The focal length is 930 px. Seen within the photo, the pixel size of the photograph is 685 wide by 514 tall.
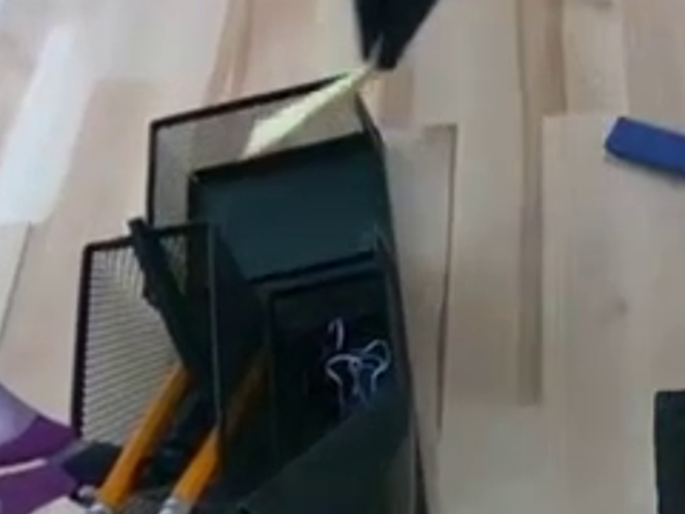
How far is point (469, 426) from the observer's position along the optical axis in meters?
0.39

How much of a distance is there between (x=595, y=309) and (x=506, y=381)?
5.1 centimetres

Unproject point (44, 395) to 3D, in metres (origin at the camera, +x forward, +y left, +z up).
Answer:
(0.460, 0.141, -0.067)

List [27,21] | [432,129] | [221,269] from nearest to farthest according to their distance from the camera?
[221,269] → [432,129] → [27,21]

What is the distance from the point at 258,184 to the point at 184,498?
208 millimetres

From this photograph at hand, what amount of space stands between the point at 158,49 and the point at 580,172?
26.9 centimetres

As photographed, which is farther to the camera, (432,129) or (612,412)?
(432,129)

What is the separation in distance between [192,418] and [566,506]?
150 millimetres

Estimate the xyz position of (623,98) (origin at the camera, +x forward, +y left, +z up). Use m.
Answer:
(0.454, -0.142, 0.080)

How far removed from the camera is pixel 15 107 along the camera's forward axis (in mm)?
571

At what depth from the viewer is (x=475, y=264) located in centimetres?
43.1

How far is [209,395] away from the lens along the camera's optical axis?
0.35 meters

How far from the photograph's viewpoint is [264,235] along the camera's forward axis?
18.51 inches

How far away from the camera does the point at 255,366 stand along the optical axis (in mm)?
379

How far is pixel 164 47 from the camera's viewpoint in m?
0.56

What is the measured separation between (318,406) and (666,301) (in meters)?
0.16

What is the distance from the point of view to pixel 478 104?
47.9 cm

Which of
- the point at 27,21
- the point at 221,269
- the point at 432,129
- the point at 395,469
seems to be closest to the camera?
the point at 395,469

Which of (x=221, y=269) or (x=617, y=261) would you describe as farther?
(x=617, y=261)

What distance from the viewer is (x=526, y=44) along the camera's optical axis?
0.49 metres

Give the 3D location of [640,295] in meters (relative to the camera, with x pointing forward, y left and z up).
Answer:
(0.398, -0.133, -0.017)

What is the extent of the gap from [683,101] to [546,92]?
6.9 centimetres

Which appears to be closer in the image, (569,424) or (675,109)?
(569,424)
